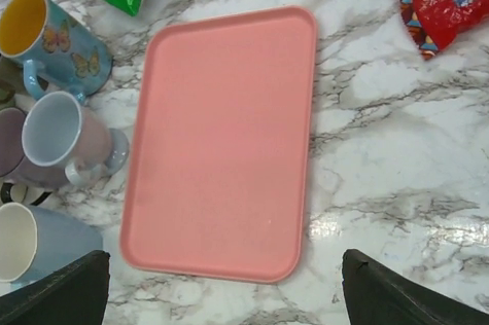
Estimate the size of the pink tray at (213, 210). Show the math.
True span ≈ 30.9 cm
Opposite edges: (207, 274), (232, 16)
Apparent span = √((232 - 207)² + (274 - 16)²) = 259 px
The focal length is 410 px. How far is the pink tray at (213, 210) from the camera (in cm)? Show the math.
Distance = focal length × true span / apparent span = 410 × 30.9 / 259 = 48.9 cm
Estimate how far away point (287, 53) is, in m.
0.452
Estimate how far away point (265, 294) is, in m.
0.416
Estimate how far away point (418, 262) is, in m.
0.368
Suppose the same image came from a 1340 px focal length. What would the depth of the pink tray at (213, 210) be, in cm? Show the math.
Distance = focal length × true span / apparent span = 1340 × 30.9 / 259 = 159.9 cm
